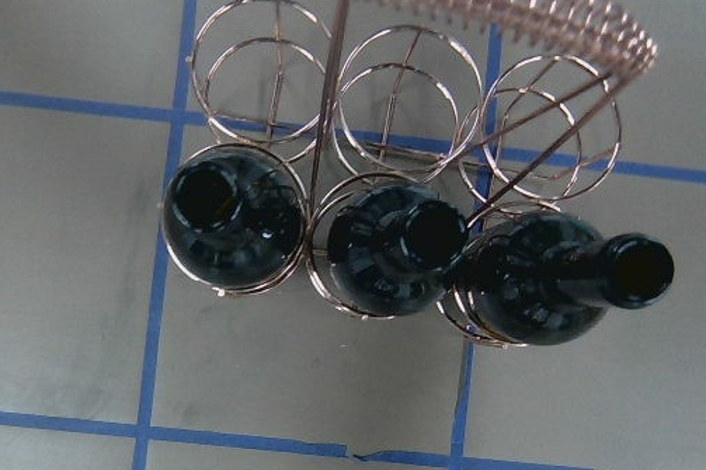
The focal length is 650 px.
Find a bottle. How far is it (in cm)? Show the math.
Location: (542, 277)
Endpoints: (538, 212), (588, 328)
Apparent size = sqrt((588 - 538)^2 + (328 - 212)^2) = 126 px
True size ≈ 6.5 cm
Depth = focal length * true size / apparent size = 650 * 6.5 / 126 = 33.5 cm
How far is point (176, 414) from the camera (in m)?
0.487
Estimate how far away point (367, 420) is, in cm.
49.2
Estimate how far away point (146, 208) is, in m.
0.487
